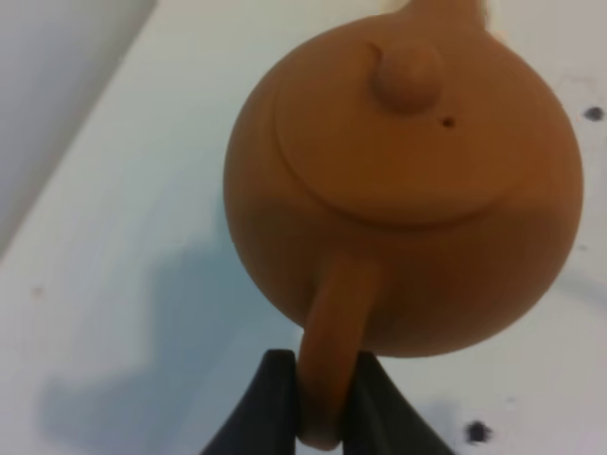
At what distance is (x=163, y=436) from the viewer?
267mm

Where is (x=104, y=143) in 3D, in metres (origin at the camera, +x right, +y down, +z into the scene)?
(-0.118, -0.051, 0.334)

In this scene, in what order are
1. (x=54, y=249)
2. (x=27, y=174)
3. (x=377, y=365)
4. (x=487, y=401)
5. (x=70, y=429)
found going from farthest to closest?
(x=27, y=174) → (x=54, y=249) → (x=70, y=429) → (x=487, y=401) → (x=377, y=365)

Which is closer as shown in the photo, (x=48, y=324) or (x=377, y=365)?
(x=377, y=365)

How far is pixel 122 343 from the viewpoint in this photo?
28.8 centimetres

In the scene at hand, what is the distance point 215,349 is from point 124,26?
0.233 meters

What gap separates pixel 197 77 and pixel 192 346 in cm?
15.6

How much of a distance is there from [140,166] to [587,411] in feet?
0.817

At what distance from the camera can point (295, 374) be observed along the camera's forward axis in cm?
10.7

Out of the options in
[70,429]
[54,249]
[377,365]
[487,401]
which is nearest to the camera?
[377,365]

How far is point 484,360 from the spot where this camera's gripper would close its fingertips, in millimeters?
144

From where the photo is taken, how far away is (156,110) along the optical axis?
33.4 centimetres

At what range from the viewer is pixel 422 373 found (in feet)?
0.822

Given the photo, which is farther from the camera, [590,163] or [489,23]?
[489,23]

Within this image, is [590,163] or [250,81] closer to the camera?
[590,163]

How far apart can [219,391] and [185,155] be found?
12.9 cm

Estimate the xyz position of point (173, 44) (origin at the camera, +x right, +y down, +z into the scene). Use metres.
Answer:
(-0.081, -0.113, 0.348)

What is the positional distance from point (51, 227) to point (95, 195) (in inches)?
1.16

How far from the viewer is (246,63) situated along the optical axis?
0.330m

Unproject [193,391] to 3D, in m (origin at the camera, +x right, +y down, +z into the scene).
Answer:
(-0.054, 0.075, 0.271)

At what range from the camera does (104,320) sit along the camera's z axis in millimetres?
294

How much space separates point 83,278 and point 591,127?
10.36 inches

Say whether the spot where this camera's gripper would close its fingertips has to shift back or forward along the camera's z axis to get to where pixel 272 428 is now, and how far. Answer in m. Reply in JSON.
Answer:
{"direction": "back", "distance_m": 0.035}

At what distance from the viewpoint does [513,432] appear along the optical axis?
9.23 inches

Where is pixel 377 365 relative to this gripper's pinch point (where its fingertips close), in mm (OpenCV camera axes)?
(10, -5, -13)

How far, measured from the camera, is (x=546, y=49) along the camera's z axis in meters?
0.289

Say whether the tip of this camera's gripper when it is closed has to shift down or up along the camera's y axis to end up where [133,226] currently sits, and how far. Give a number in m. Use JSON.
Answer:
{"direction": "up", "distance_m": 0.033}
